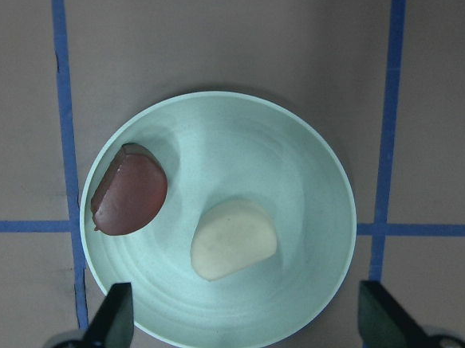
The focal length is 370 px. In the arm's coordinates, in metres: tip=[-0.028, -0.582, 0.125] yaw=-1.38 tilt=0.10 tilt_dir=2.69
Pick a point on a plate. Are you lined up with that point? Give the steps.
Plate: at (223, 145)
Spot straight below the gripper: (240, 217)
Offset right in the image ≈ -0.013 m
Offset up in the image ≈ 0.045 m
Image right, in the arm's axes = (cos(yaw), sin(yaw)) = (cos(-1.38), sin(-1.38)) = (0.190, -0.982)
Image up, in the arm's axes = (-sin(yaw), cos(yaw)) = (0.982, 0.190)
Move = offset right * image right + offset up * image up = -0.013 * (0.190, -0.982) + 0.045 * (0.982, 0.190) = (0.042, 0.021) m
New position = tip + move = (-0.028, -0.582) + (0.042, 0.021) = (0.014, -0.561) m
Distance to move = sqrt(0.042^2 + 0.021^2) = 0.047 m
Lined up (within 0.02 m)? 0.047 >= 0.02, so no
